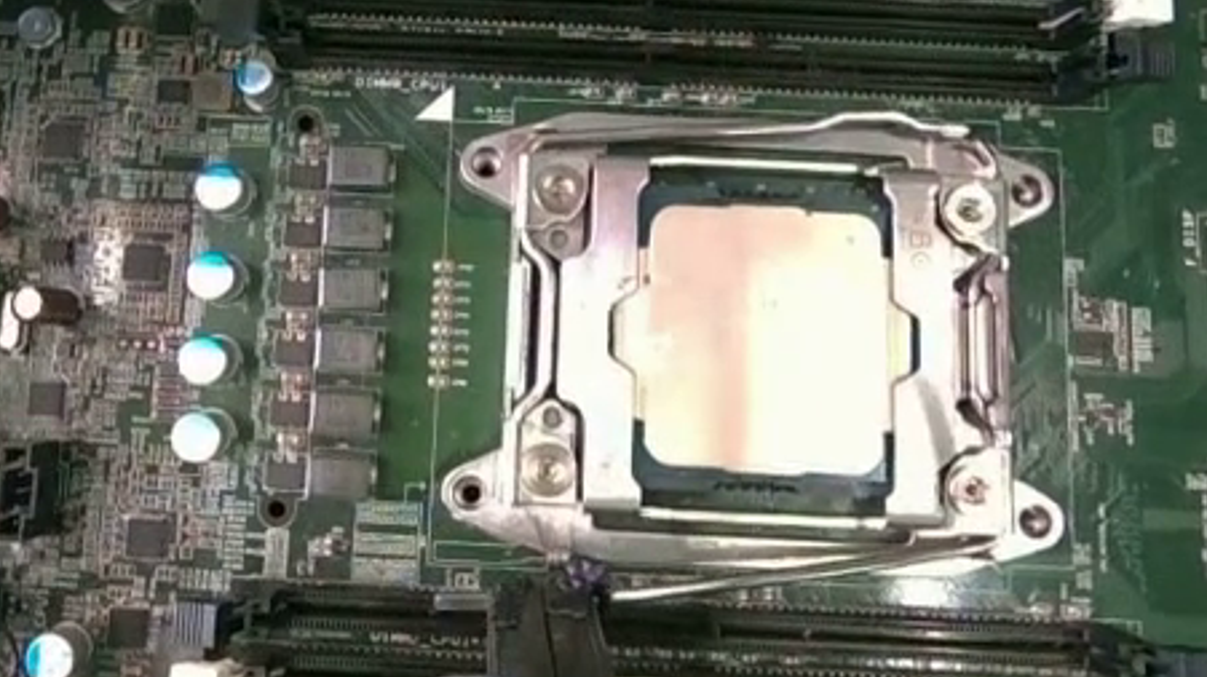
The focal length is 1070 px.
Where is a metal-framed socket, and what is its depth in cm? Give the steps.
Location: (547, 335)
Edge pixels: (748, 125), (752, 585)
Apparent span = √((752 − 748)² + (585 − 125)²) = 460 px
Physical span ≈ 7.7 cm
Distance from the camera = focal length × physical span / apparent span = 1070 × 7.7 / 460 = 17.9 cm
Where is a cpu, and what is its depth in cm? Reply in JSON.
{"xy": [761, 335], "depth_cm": 17.4}
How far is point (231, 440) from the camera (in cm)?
17.9
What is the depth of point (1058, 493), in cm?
17.7
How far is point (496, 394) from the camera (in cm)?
18.0
